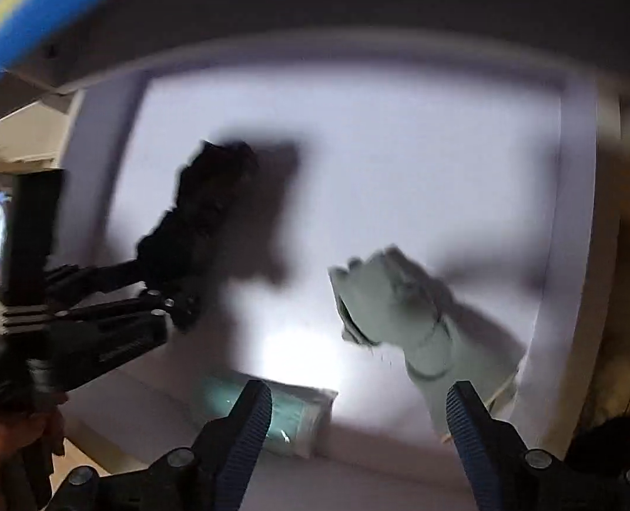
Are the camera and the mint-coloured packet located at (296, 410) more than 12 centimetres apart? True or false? true
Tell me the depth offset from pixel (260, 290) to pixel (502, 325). -6.1 centimetres
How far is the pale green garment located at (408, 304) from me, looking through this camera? 22.8 centimetres
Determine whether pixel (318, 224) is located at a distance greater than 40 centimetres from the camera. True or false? false
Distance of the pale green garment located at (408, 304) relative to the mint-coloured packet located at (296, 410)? 12.3 centimetres
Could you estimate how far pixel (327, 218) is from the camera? 28.9 centimetres
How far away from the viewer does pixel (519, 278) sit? 24.0 centimetres
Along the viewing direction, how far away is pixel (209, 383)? 29.4 centimetres
